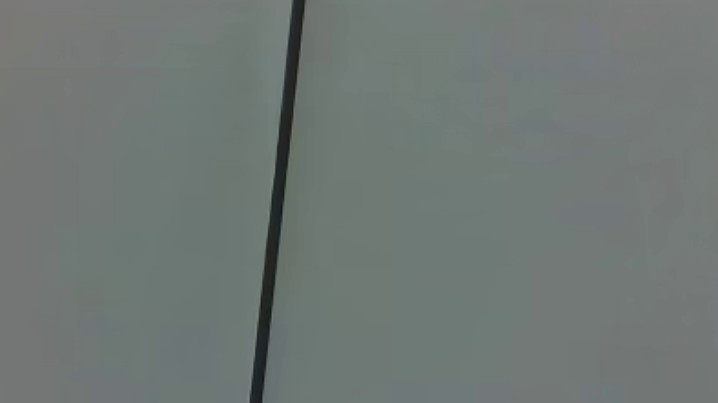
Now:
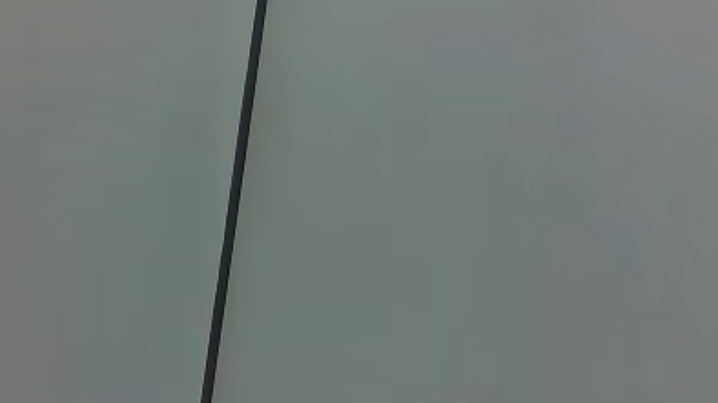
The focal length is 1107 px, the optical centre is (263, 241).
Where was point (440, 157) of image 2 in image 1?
[531, 58]
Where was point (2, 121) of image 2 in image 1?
[3, 31]
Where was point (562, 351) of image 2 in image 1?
[686, 286]
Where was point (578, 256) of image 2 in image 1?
[703, 171]
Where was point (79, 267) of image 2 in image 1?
[102, 203]
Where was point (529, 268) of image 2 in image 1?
[644, 188]
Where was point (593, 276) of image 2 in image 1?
out of view
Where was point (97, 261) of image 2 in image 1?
[123, 196]
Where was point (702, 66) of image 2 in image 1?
out of view
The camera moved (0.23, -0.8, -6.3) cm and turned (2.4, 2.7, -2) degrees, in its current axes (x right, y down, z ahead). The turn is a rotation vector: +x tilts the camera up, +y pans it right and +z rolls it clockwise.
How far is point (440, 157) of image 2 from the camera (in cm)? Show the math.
Same point in image 1: (531, 58)
Lens distortion: small
Corrected for the turn = (531, 58) rotated by (-2.4, -2.7, 2) degrees = (480, 115)
Shift in y = 115 - 157 = -42 px
Pixels from centre = 115 - 241 = -126 px
Depth = (focal length * move down - pixels from centre * move ahead) / shift = (1107 * (-0.8) - (-126) * (-6.3)) / (-42) = (-885.6 - 793.8) / (-42) = -1679.4 / (-42) = 40.0 cm
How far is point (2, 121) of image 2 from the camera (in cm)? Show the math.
Same point in image 1: (3, 31)
Lens distortion: small
Corrected for the turn = (3, 31) rotated by (-2.4, -2.7, 2) degrees = (-44, 67)
Shift in y = 67 - 121 = -54 px
Pixels from centre = 67 - 241 = -174 px
Depth = (focal length * move down - pixels from centre * move ahead) / shift = (1107 * (-0.8) - (-174) * (-6.3)) / (-54) = (-885.6 - 1096.2) / (-54) = -1981.8 / (-54) = 36.7 cm
